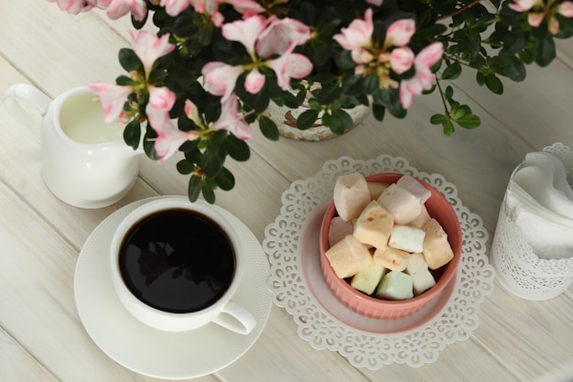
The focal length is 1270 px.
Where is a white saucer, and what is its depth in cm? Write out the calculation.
Position in the image: (160, 343)
Opposite edges: (76, 299), (263, 328)
Size in pixels = √((263 - 76)² + (328 - 299)²) = 189 px
Real size ≈ 13.6 cm
Distance from the camera = focal length · real size / size in pixels = 1270 · 13.6 / 189 = 91.4 cm
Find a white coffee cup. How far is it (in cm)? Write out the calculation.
Position in the image: (187, 319)
Opposite edges: (128, 214), (242, 333)
Size in pixels = √((242 - 128)² + (333 - 214)²) = 165 px
Real size ≈ 11.6 cm
Distance from the camera = focal length · real size / size in pixels = 1270 · 11.6 / 165 = 89.3 cm
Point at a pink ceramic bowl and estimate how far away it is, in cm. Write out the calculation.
Position in the image: (386, 305)
Opposite edges: (339, 300), (456, 215)
Size in pixels = √((456 - 339)² + (300 - 215)²) = 145 px
Real size ≈ 10.5 cm
Distance from the camera = focal length · real size / size in pixels = 1270 · 10.5 / 145 = 92.0 cm
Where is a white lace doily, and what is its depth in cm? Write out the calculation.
Position in the image: (347, 323)
Opposite edges: (266, 228), (475, 327)
Size in pixels = √((475 - 266)² + (327 - 228)²) = 231 px
Real size ≈ 17.2 cm
Distance from the camera = focal length · real size / size in pixels = 1270 · 17.2 / 231 = 94.6 cm
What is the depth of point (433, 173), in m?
1.007
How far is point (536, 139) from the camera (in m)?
1.026
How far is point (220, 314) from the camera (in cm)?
90.7
